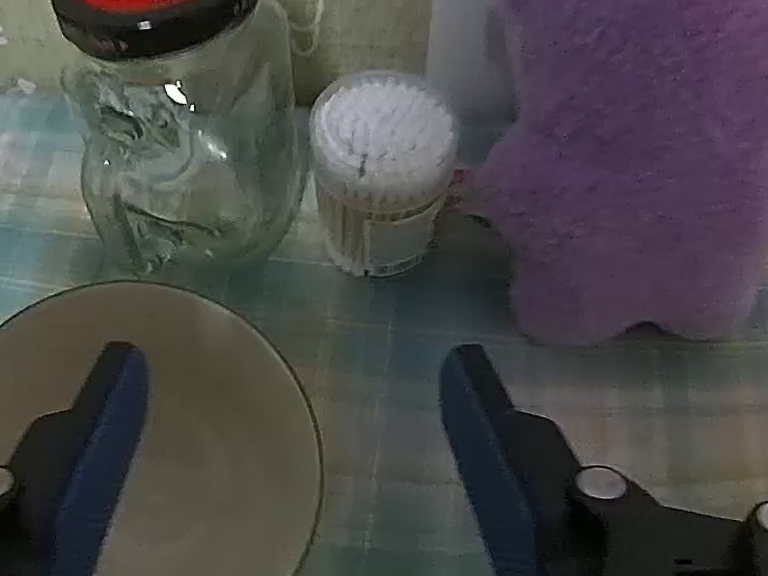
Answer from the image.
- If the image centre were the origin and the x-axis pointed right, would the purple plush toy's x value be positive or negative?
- Positive.
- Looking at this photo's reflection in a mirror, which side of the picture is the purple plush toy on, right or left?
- Left.
